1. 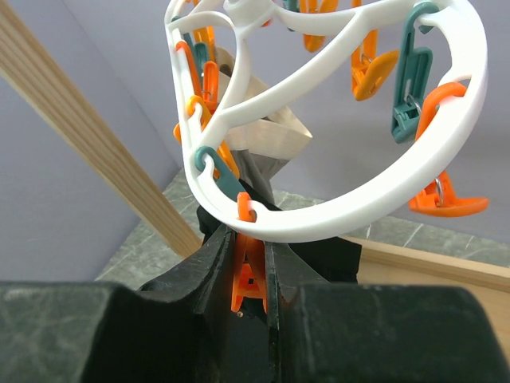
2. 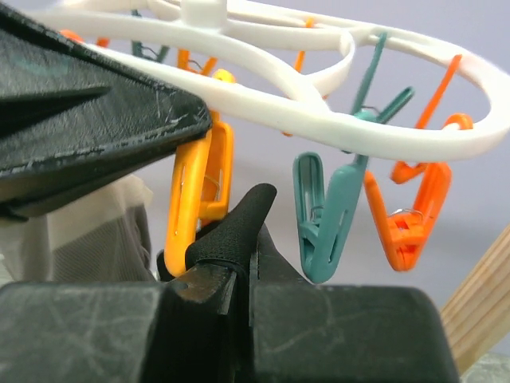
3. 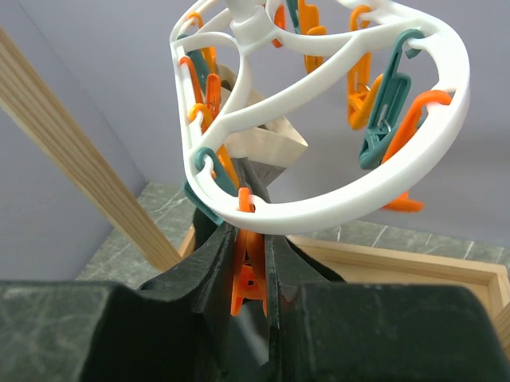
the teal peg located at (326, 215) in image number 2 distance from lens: 13.0 cm
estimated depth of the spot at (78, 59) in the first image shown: 63.5 cm
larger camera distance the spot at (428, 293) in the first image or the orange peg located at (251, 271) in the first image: the orange peg located at (251, 271) in the first image
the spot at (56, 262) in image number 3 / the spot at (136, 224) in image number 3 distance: 35.8 cm
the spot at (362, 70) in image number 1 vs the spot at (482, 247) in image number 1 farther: the spot at (482, 247) in image number 1
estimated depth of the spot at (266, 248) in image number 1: 11.0 cm
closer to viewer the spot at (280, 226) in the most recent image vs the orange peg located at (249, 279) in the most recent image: the spot at (280, 226) in the most recent image
